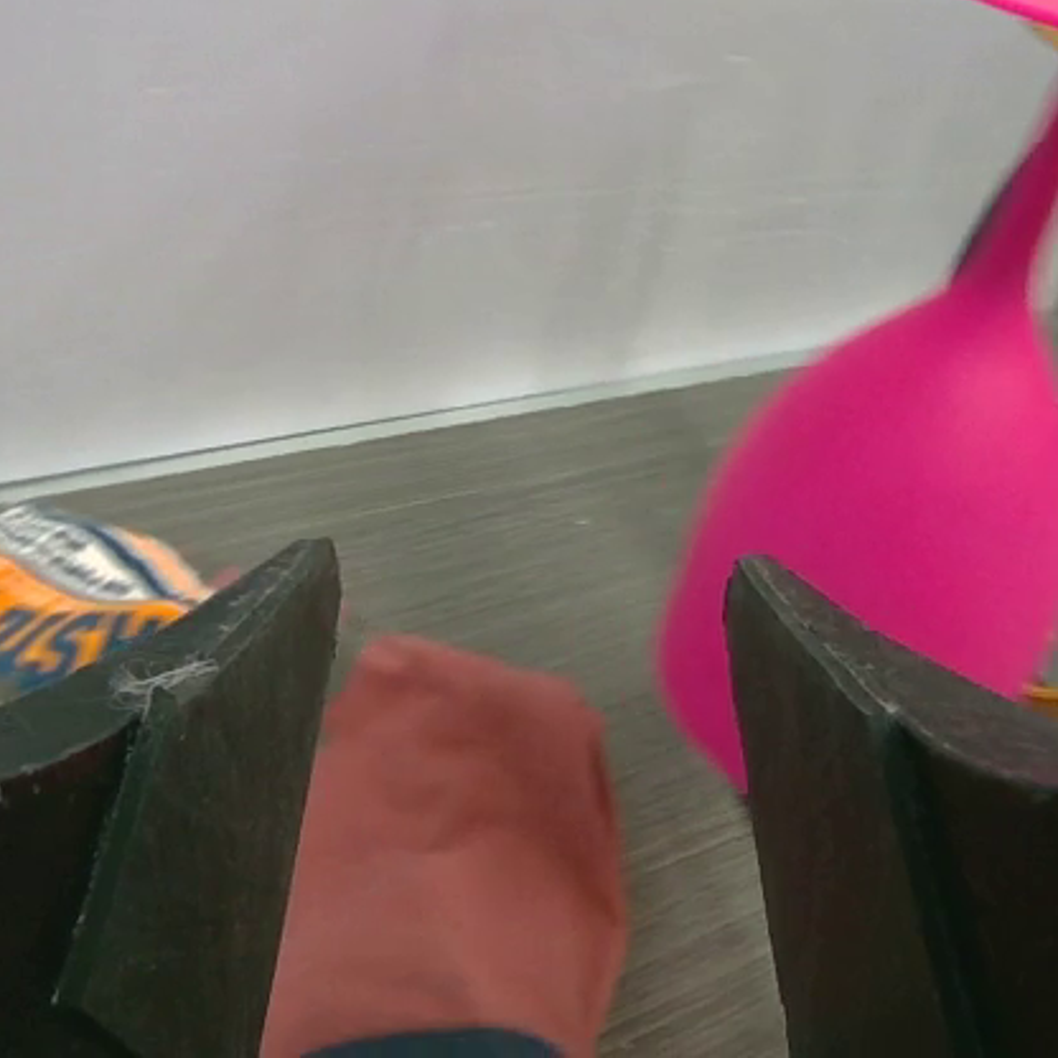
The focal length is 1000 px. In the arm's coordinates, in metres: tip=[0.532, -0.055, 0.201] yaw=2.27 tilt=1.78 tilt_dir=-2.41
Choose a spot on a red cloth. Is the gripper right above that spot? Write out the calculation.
Red cloth: pixel (456, 893)
Going straight down, the gripper lands at: (434, 990)
Error right in the picture ~ 0.005 m
Error up in the picture ~ 0.029 m
Picture right, in the arm's axes = (cos(yaw), sin(yaw)) = (cos(2.27), sin(2.27)) = (-0.644, 0.765)
Picture up, in the arm's axes = (-sin(yaw), cos(yaw)) = (-0.765, -0.644)
Move = error right * picture right + error up * picture up = 0.005 * (-0.644, 0.765) + 0.029 * (-0.765, -0.644) = (-0.025, -0.015) m
New position = tip + move = (0.532, -0.055) + (-0.025, -0.015) = (0.507, -0.070) m
Distance to move = sqrt((-0.025)**2 + (-0.015)**2) = 0.029 m
Lined up (within 0.02 m)? 0.029 >= 0.02, so no
